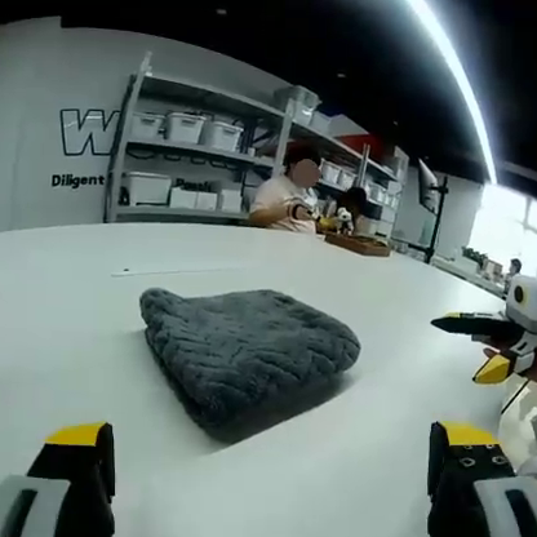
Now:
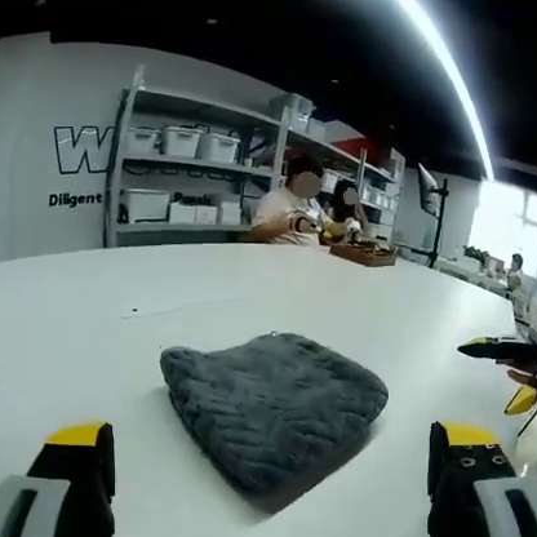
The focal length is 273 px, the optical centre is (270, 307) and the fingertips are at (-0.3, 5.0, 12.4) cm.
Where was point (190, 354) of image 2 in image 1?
[169, 294]
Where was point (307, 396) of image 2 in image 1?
[277, 336]
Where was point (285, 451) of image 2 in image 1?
[246, 375]
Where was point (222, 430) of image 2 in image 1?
[186, 354]
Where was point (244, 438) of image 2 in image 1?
[207, 361]
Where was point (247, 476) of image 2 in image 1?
[204, 396]
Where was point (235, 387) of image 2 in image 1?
[207, 324]
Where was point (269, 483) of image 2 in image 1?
[226, 405]
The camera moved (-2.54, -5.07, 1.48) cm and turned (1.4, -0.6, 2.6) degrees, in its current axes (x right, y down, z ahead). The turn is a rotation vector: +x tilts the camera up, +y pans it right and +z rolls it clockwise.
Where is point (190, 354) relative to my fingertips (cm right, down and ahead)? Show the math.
Match in image 1: (169, 294)
Lens distortion: small
With the camera's turn undone = (169, 294) rotated by (-1.4, 0.6, -2.6) degrees = (172, 305)
Disparity in y = 305 - 354 = -49 px
Pixels from centre = 305 - 307 = -2 px
Depth = (focal length * move down - pixels from centre * move ahead) / disparity = (273 * (-5.07) - (-2) * 1.48) / (-49) = (-1384.11 - (-2.96)) / (-49) = -1381.15 / (-49) = 28.2 cm
Right of the camera ≈ -8.5 cm
Down from the camera ≈ 5.1 cm
Offset = (right, down, depth) - fingertips = (-8.5, 5.1, 28.2) - (-0.3, 5.0, 12.4) = (-8.2, 0.1, 15.8) cm
Is that point where the fingertips would close? no
